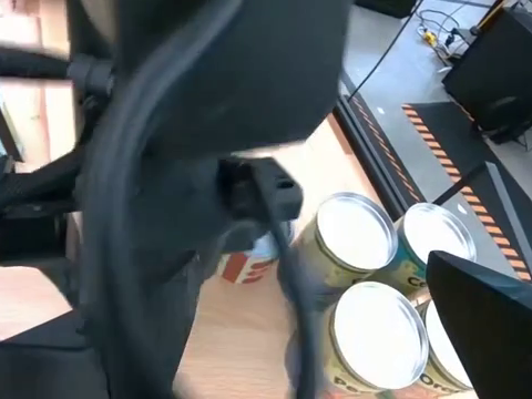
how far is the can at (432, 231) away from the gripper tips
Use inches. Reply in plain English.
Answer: My estimate: 8.8 inches.
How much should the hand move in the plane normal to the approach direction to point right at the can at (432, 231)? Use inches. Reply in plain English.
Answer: It's 4.4 inches right and 2.9 inches down.
